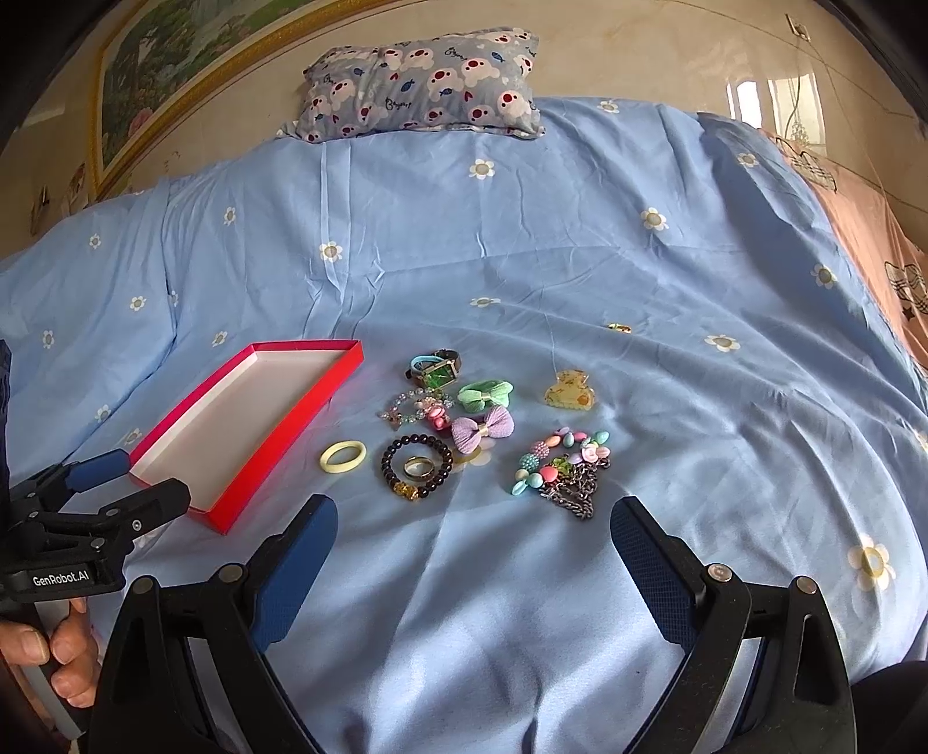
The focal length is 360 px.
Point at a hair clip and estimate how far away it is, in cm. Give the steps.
Pixel: (497, 422)
Edge pixels: (453, 440), (510, 415)
Size in the image = sqrt((510 - 453)^2 + (440 - 415)^2) = 62 px
Real size ≈ 4.8 cm
Depth = focal length * real size / size in the image = 360 * 4.8 / 62 = 27.9 cm
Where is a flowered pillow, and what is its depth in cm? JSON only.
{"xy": [491, 93], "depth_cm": 48.1}
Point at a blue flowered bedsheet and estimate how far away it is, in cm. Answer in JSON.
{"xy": [761, 401], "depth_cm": 23.4}
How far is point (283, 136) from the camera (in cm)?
58.2
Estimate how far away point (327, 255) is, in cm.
59.5
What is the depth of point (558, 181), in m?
0.540
